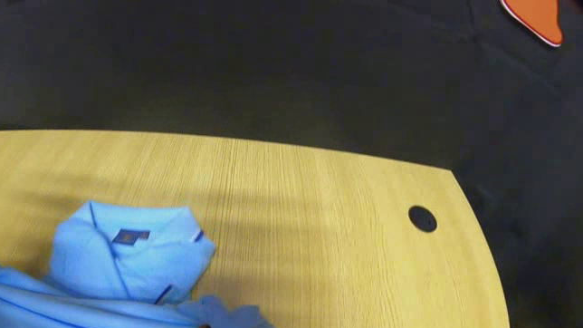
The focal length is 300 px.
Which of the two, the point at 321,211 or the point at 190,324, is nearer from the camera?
the point at 190,324

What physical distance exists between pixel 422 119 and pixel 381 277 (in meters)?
0.27

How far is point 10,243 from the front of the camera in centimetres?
22.1

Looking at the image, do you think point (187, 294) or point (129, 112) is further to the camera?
point (129, 112)

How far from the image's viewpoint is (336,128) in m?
0.46

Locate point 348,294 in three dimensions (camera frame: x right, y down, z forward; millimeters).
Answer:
(69, 153, 281)

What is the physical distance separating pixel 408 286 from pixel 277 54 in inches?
13.97

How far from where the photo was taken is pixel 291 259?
1.002 feet

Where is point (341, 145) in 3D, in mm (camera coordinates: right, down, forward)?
(88, -37, 497)

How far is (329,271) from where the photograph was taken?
302 mm

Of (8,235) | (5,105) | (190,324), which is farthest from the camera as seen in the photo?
(5,105)

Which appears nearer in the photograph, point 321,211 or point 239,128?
point 321,211

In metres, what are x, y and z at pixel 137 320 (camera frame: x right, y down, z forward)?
(-0.090, 0.108, 0.134)

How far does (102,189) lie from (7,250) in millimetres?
169

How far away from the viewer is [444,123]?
0.42 m

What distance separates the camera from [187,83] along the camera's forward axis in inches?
15.12

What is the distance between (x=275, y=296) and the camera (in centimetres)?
26.3

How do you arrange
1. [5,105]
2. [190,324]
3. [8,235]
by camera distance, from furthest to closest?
1. [5,105]
2. [8,235]
3. [190,324]

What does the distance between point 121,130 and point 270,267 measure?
36.9cm

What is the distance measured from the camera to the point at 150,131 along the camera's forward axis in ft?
1.47

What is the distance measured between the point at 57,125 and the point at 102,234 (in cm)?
31.3

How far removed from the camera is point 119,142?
0.43m

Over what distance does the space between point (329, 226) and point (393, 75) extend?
243 millimetres
